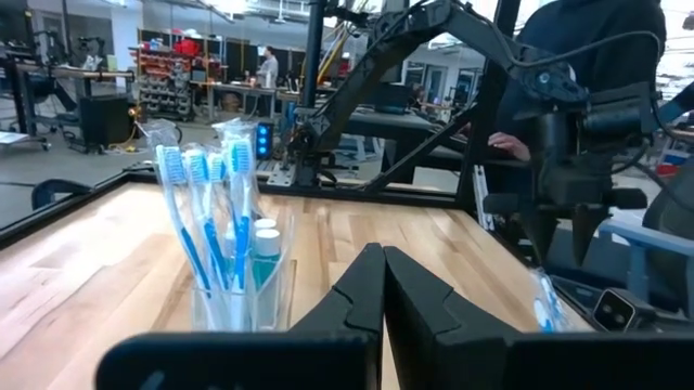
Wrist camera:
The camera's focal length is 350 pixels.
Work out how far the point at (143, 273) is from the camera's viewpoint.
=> 407 millimeters
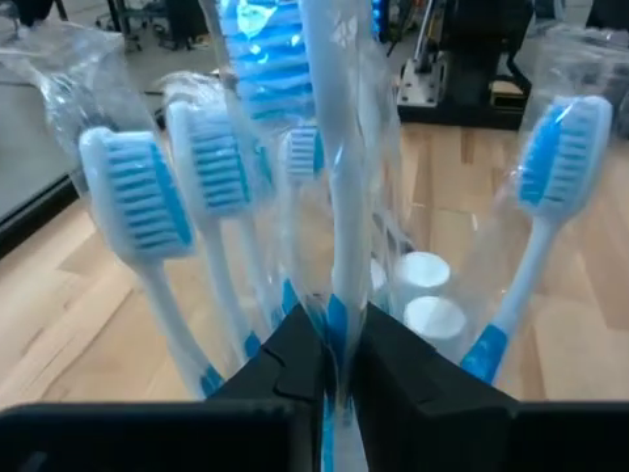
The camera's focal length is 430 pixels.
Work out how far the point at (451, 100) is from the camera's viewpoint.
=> 548 millimeters
